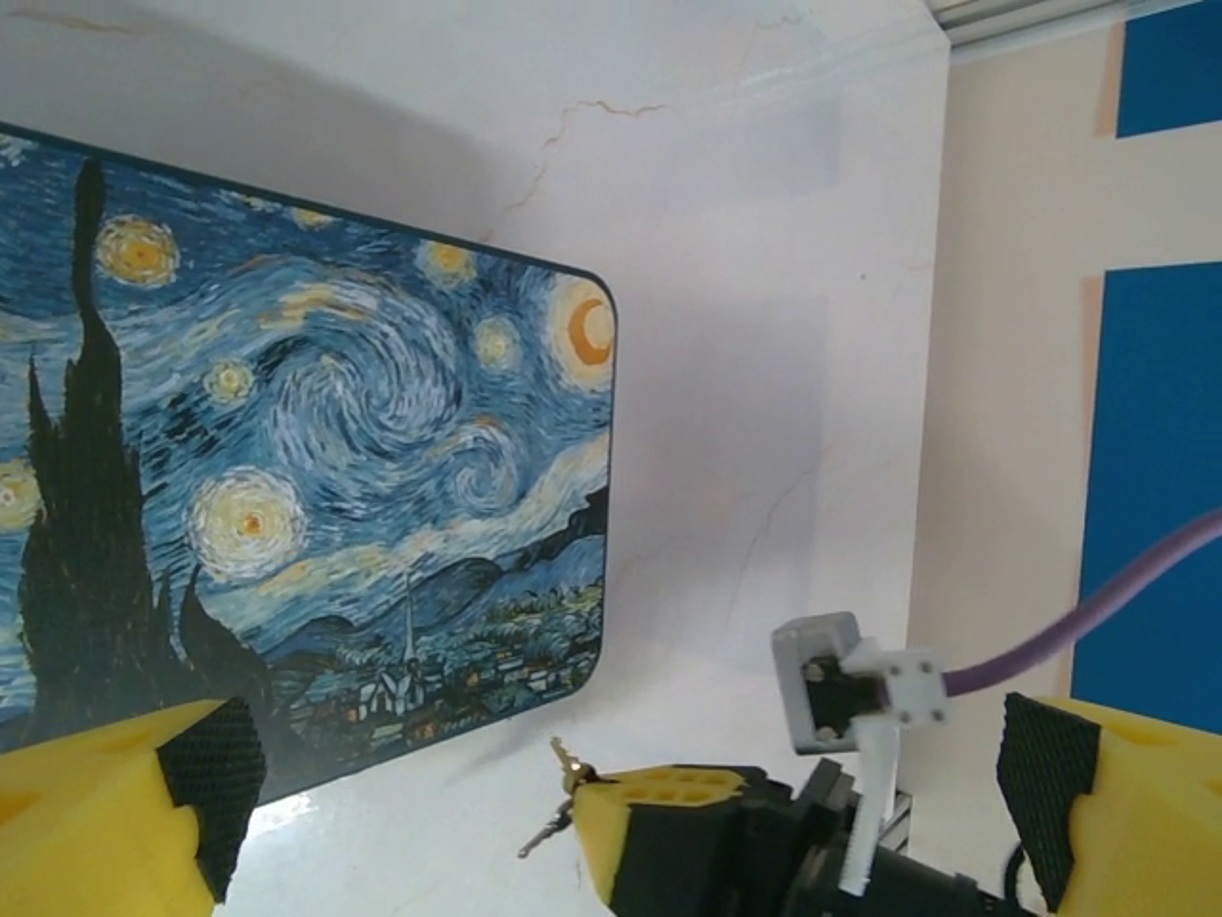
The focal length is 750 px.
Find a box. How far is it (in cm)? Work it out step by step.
Pixel: (306, 497)
Endpoints: (281, 796), (310, 207)
Size in the image = sqrt((310 - 281)^2 + (796 - 207)^2) = 590 px
True size: about 12.7 cm
Depth = focal length * true size / size in the image = 750 * 12.7 / 590 = 16.1 cm
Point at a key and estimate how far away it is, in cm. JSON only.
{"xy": [566, 761], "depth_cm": 31.9}
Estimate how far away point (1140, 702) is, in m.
0.607
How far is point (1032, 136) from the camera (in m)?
0.671
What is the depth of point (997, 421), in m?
0.680
